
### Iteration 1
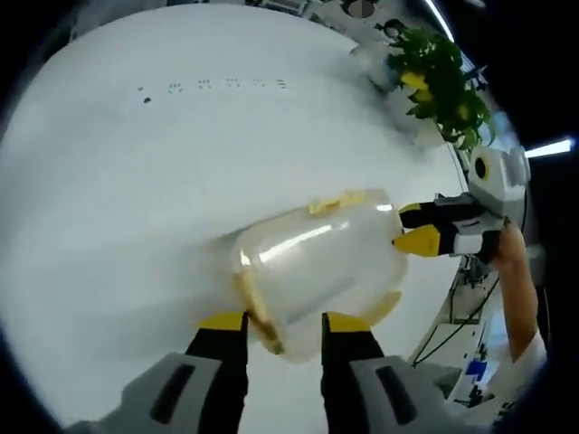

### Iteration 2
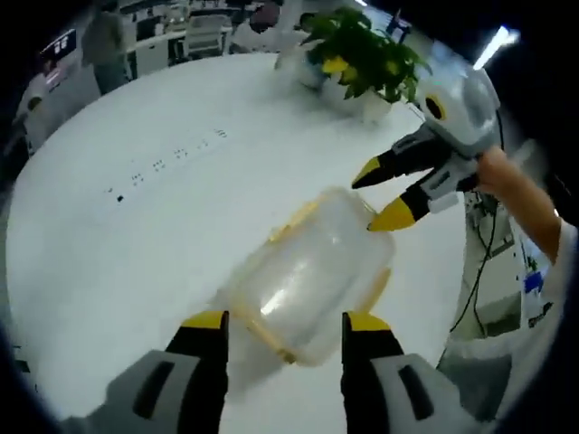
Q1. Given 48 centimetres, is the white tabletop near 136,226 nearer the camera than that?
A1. Yes.

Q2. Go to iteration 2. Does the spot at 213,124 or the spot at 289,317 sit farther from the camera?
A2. The spot at 213,124.

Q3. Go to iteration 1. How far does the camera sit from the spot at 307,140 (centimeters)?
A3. About 24.8 centimetres.

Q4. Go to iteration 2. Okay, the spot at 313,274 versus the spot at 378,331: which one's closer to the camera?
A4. The spot at 378,331.

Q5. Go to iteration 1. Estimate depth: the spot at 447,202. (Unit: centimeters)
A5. About 17.4 centimetres.

